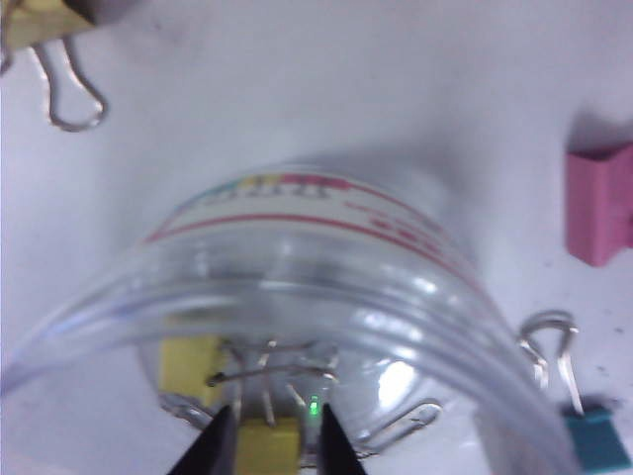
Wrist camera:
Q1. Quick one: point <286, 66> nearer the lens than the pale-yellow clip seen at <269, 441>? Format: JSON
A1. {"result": true}

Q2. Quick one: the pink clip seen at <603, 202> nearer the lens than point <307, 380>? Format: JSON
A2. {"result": true}

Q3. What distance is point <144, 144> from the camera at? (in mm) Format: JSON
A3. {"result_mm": 109}

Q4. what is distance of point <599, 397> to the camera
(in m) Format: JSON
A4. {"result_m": 0.131}

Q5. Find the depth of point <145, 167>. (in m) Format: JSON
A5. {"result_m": 0.111}

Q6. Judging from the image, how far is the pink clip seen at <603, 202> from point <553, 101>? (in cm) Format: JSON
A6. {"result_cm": 2.5}

